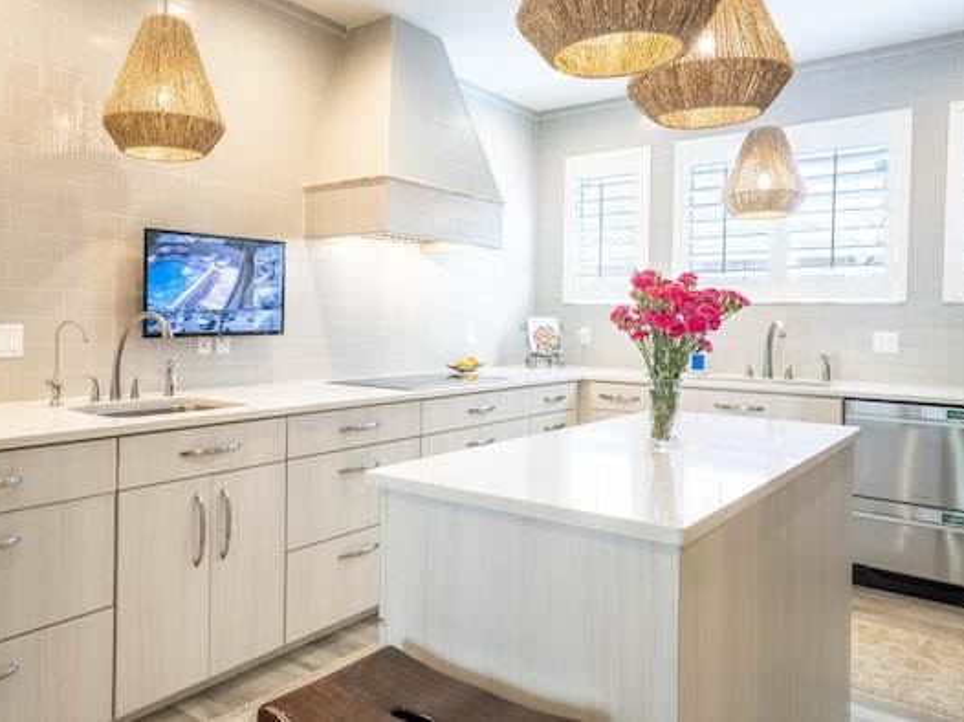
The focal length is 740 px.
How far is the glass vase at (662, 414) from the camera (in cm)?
202.3
